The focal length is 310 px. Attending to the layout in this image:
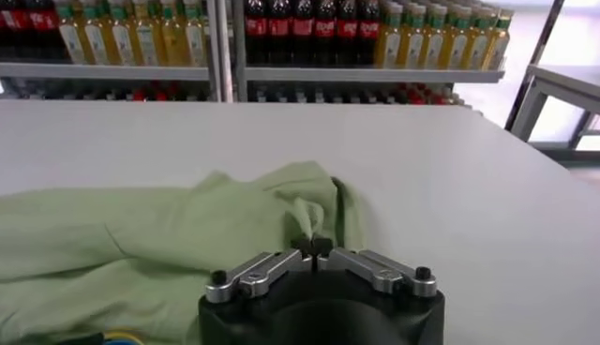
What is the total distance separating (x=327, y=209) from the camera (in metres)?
0.270

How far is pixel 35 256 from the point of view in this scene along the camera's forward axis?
22.3 cm

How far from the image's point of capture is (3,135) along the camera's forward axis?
0.392 metres

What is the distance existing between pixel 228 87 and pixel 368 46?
47.1 centimetres

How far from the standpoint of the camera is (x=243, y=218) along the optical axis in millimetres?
258

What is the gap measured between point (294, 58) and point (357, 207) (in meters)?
0.845

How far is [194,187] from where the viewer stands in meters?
0.303

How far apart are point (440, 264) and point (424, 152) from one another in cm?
19.3

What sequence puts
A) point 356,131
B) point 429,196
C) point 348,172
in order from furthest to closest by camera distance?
point 356,131, point 348,172, point 429,196

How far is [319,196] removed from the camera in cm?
27.4

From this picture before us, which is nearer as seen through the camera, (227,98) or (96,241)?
(96,241)

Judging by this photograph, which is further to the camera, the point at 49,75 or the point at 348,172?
the point at 49,75

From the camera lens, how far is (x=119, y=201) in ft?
0.925

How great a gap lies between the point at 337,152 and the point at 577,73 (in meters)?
0.846

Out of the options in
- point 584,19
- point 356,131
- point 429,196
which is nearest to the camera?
point 429,196

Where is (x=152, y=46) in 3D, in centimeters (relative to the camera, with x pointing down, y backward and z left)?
(-39.6, -94.3, 46.2)

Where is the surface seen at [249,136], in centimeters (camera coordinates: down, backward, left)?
(-5.3, -41.9, 7.2)

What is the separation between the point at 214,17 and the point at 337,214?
0.739 meters

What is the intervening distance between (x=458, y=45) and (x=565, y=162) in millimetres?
1644

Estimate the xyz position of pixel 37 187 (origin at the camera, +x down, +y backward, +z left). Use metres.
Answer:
(0.012, -0.305, 0.264)

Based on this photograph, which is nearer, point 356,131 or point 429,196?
point 429,196

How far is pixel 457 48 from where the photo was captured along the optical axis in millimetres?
1009

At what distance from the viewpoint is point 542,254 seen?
0.257 meters
